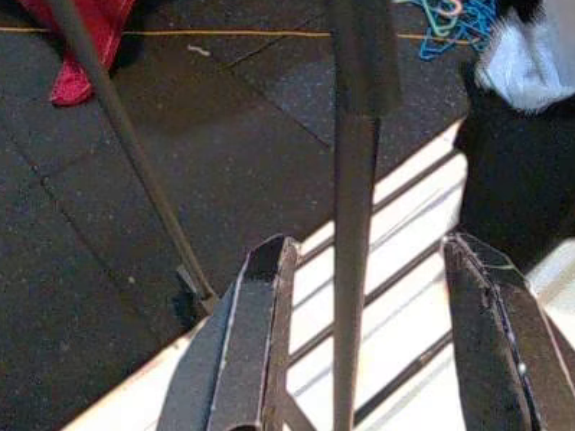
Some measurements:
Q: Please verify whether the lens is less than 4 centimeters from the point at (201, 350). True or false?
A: false
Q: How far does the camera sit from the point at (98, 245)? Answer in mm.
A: 1069 millimeters
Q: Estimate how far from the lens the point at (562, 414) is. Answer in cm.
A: 6.9 centimeters
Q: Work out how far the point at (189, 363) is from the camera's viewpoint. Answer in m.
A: 0.080 meters
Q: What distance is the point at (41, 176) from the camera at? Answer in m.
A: 1.187 meters
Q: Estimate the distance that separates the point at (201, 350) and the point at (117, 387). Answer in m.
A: 0.898 meters
